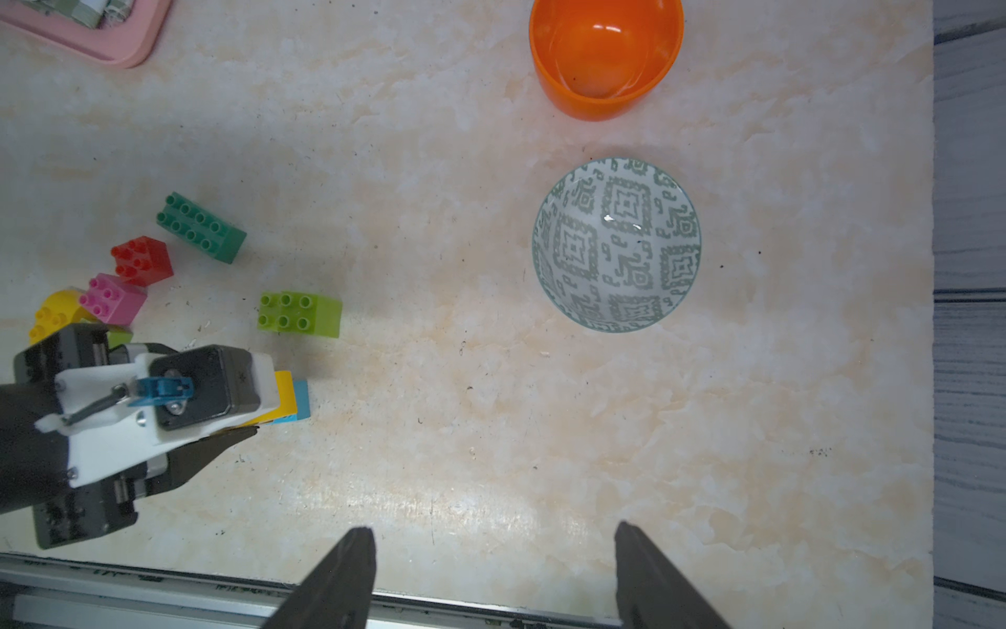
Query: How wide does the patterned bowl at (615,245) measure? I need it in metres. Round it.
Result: 0.11m or so.
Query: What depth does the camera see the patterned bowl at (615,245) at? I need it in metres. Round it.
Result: The depth is 0.28m.
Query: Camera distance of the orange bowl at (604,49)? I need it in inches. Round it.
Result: 11in.
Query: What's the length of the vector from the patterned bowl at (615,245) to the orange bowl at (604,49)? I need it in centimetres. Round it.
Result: About 15cm.
